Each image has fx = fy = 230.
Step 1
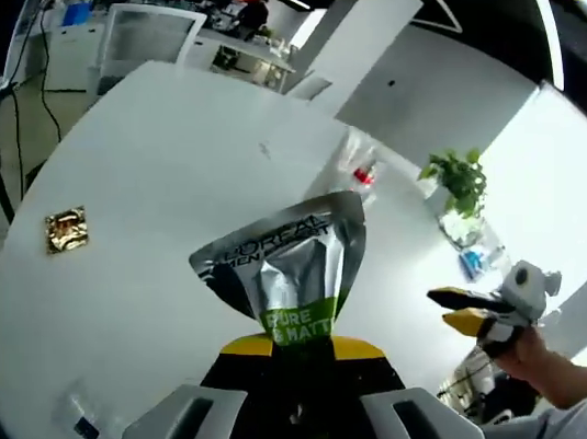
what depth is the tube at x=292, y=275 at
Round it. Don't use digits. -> four inches
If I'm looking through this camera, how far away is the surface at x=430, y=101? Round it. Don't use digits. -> ninety-three inches
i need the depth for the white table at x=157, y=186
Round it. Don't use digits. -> twelve inches
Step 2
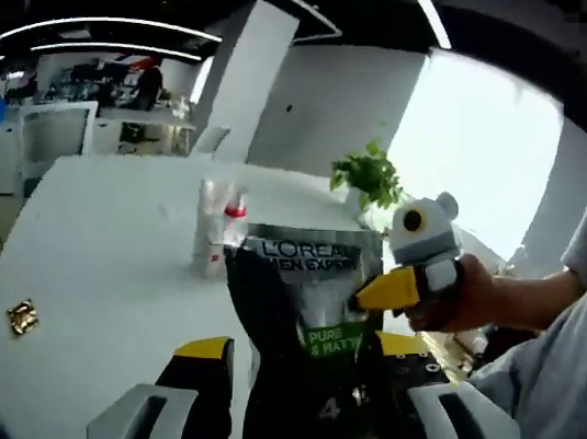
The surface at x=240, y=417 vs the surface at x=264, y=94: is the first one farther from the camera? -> no
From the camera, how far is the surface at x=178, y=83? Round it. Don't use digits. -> one hundred seventy-nine inches
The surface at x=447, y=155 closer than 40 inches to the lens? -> no
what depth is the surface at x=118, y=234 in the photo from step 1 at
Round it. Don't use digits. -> nine inches
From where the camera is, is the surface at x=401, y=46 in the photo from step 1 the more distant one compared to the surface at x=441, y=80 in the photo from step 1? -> yes
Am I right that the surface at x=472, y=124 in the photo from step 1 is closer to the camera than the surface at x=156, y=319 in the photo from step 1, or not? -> no
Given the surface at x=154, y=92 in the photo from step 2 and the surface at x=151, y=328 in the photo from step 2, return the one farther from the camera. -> the surface at x=154, y=92 in the photo from step 2
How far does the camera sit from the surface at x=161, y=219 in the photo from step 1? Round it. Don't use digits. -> eleven inches
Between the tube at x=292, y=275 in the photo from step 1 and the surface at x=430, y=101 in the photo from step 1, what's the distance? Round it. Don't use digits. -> one hundred twenty-eight inches
